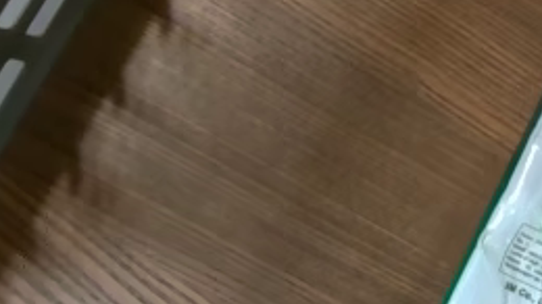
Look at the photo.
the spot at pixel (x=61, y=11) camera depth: 28.5 centimetres
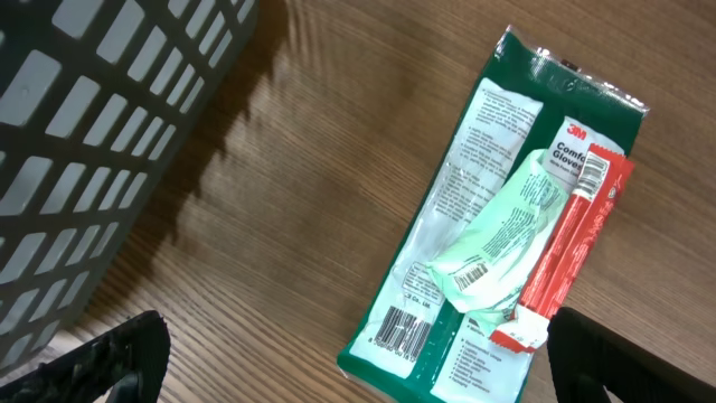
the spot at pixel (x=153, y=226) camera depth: 28.3 centimetres
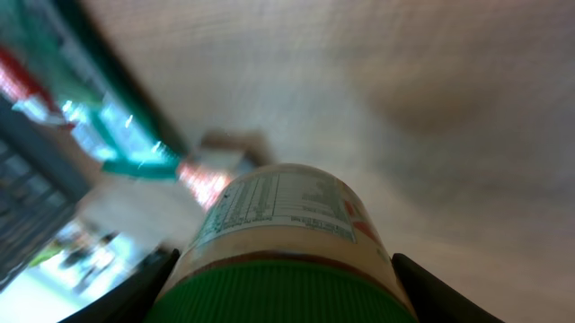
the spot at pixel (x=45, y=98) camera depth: 18.4 centimetres
